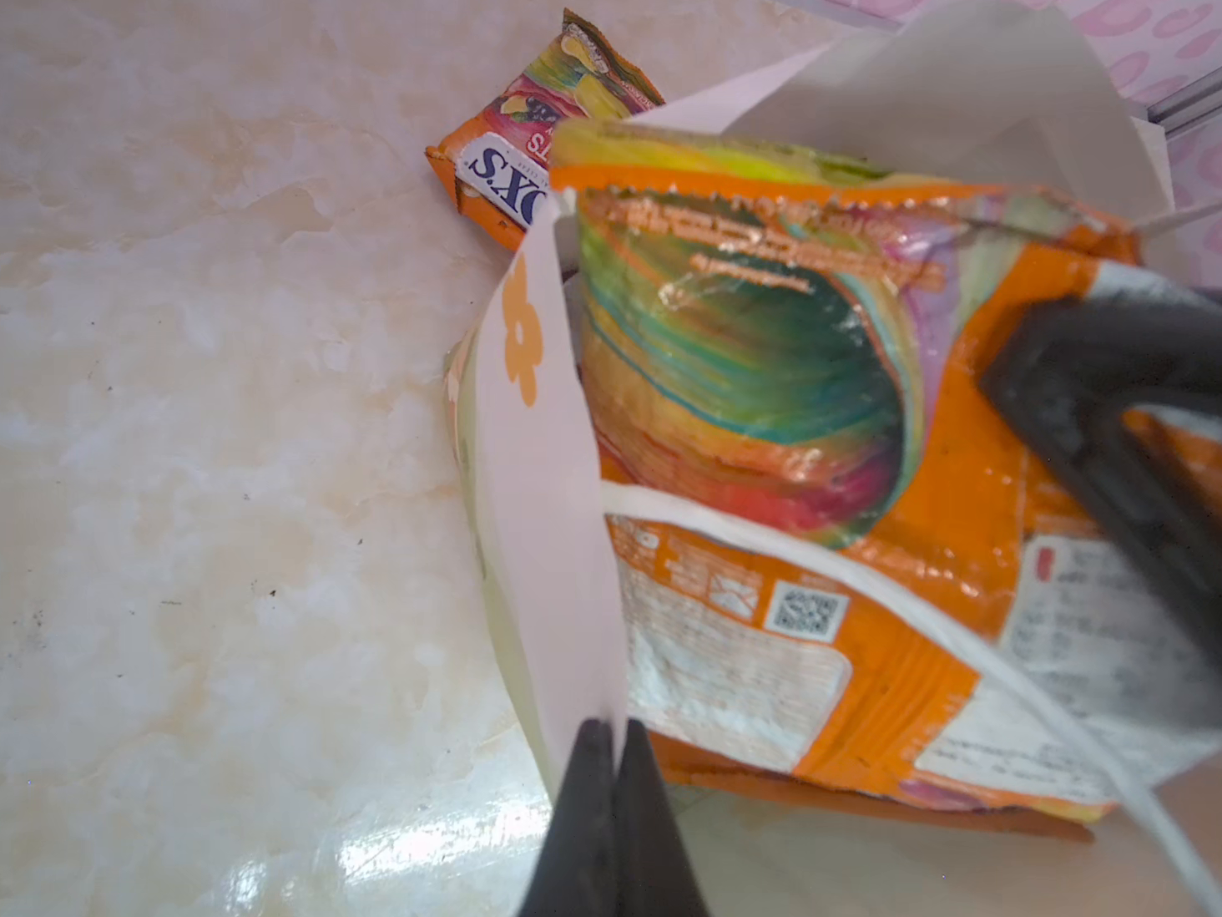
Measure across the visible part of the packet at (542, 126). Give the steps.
Actual size ≈ 13.8 cm
Edge pixels: (458, 211), (617, 53)
Apparent size = √((617 - 458)² + (211 - 53)²) = 224 px
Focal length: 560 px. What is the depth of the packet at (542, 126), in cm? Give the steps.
Depth = focal length × actual size / apparent size = 560 × 13.8 / 224 = 34.5 cm
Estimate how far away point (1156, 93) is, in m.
0.609
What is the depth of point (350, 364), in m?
0.309
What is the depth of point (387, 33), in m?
0.334
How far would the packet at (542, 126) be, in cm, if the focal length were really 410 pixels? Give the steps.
Depth = focal length × actual size / apparent size = 410 × 13.8 / 224 = 25.3 cm
